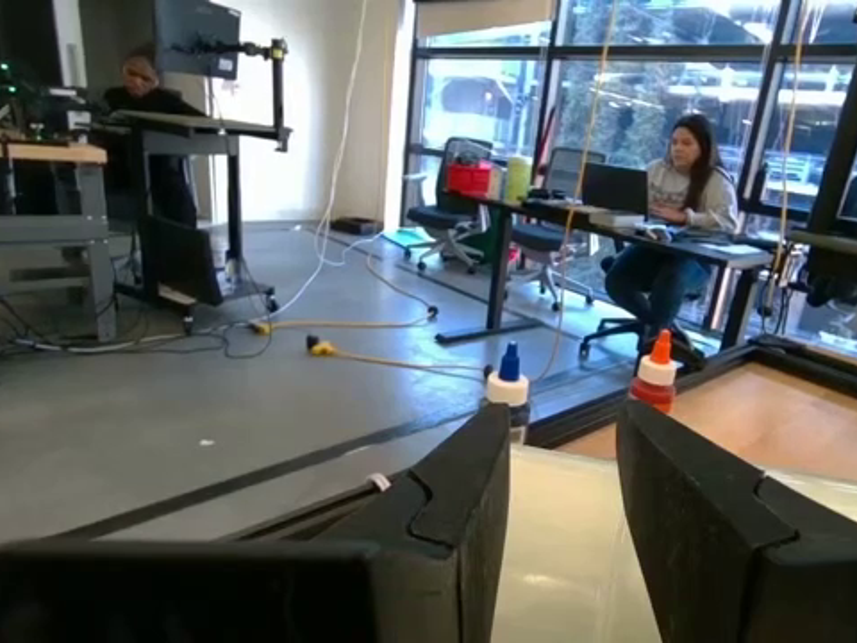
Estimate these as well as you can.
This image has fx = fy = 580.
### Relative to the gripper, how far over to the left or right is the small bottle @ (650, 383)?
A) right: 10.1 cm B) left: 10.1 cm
A) right: 10.1 cm

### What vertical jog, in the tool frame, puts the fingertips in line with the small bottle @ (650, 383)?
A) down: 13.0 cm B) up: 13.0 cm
A) down: 13.0 cm

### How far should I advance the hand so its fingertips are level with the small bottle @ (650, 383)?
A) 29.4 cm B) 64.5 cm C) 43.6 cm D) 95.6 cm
A) 29.4 cm

